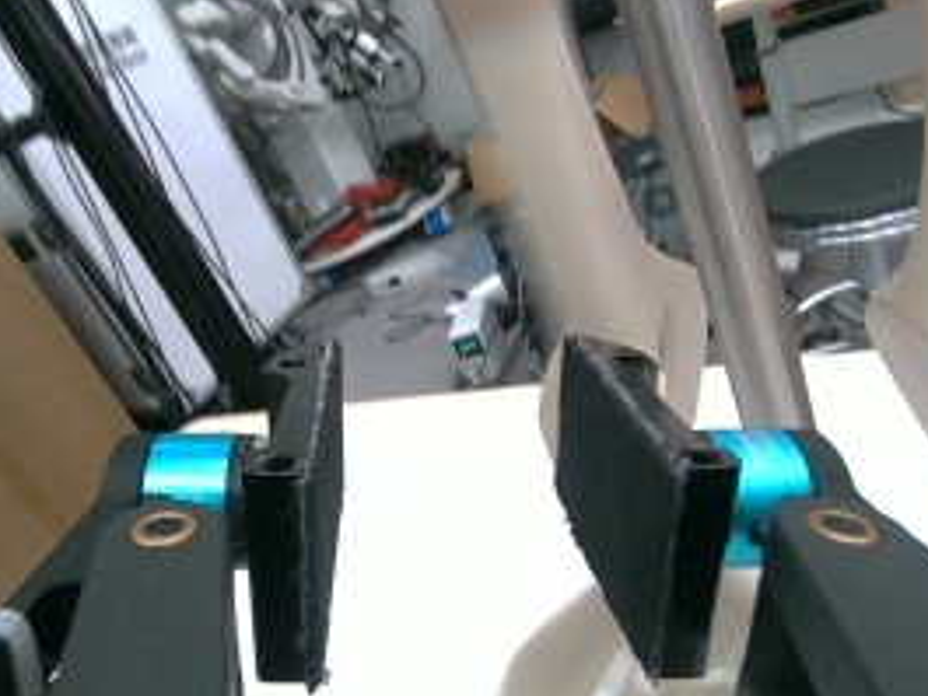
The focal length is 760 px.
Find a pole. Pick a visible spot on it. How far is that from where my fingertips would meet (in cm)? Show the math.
Where the fingertips would meet: at (436, 416), depth ≈ 11.2 cm
Pole: at (698, 183), depth ≈ 17.5 cm
Ahead = object depth − fingertip depth = 17.5 − 11.2 = 6.3 cm
Right of the fingertips ≈ 6.6 cm
Down from the fingertips ≈ -5.0 cm
Straight-line distance = √(ahead² + right² + down²) = √(6.3² + 6.6² + (-5.0)²) = 10.4 cm
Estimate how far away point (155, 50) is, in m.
2.28
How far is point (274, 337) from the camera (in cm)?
257.8
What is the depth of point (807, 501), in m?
0.07
